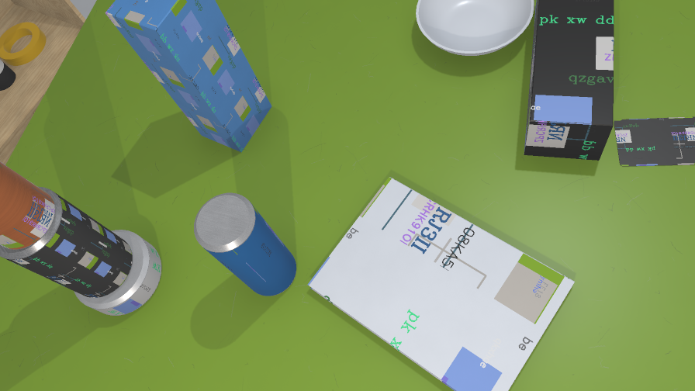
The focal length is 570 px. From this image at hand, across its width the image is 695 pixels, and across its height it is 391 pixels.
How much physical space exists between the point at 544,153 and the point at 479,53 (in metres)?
0.13

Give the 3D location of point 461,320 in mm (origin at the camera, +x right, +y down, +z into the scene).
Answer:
(102, 112, 513)

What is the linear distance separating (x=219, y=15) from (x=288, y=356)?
328 mm

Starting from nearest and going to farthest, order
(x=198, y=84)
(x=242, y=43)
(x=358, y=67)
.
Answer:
(x=198, y=84) → (x=358, y=67) → (x=242, y=43)

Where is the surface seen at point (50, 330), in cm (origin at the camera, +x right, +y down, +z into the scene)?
(-31.4, 14.2, 60.3)

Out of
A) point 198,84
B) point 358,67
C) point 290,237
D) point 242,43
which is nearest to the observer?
point 198,84

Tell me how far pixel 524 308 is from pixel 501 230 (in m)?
0.08

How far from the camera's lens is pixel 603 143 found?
21.26 inches

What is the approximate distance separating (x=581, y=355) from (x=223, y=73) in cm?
42.6

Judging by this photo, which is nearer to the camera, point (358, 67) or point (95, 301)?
point (95, 301)

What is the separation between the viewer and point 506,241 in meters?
0.55

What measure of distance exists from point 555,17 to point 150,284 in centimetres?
49.2

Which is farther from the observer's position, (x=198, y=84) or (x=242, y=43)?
(x=242, y=43)

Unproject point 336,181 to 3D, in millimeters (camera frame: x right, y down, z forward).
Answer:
(-12, -15, 615)

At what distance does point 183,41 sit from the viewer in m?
0.51

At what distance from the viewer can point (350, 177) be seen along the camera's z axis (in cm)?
61.4

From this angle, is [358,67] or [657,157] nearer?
[657,157]

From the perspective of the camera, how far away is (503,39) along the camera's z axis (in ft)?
2.12

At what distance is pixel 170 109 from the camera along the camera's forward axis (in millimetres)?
704

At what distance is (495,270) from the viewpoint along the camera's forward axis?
20.75 inches

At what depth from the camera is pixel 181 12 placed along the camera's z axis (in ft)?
1.62

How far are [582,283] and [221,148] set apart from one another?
41.0 cm

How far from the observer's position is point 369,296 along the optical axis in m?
0.54
